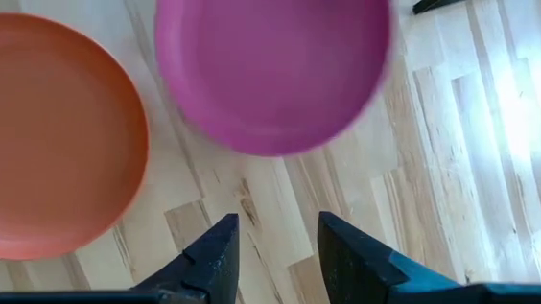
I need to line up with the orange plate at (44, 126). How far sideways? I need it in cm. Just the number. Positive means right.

-19.6

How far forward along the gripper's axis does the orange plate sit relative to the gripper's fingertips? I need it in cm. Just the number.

17.6

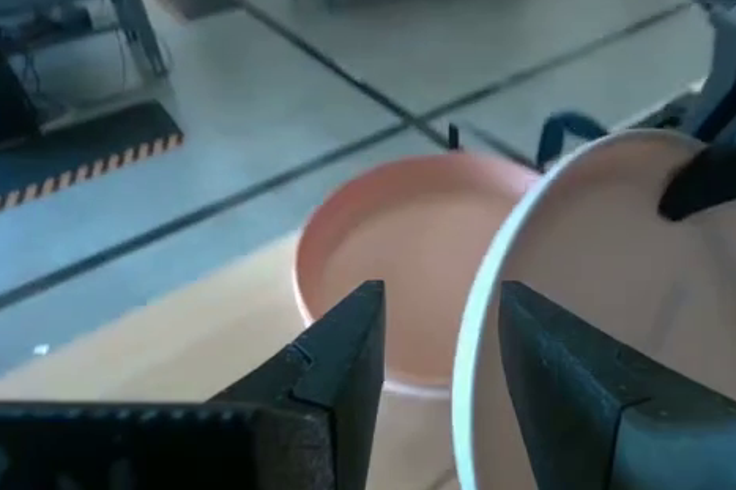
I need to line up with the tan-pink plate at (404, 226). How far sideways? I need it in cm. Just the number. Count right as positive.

-1.0

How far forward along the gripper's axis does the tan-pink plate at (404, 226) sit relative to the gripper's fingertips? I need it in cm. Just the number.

24.6

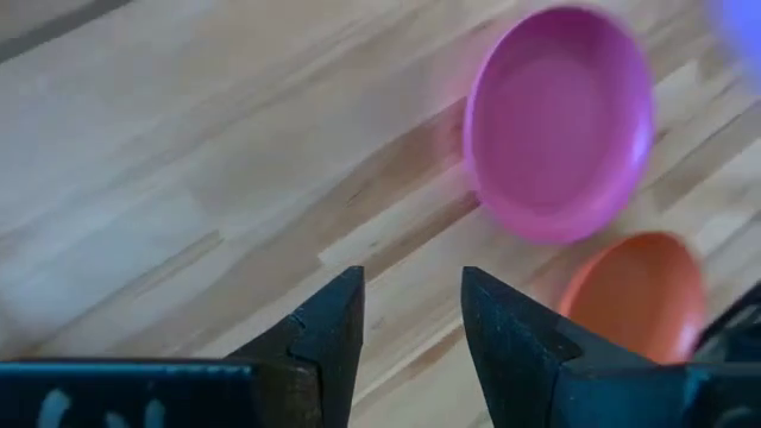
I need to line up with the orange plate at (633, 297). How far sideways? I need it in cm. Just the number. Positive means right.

26.2

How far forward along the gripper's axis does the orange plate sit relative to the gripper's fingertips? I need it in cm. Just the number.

26.7

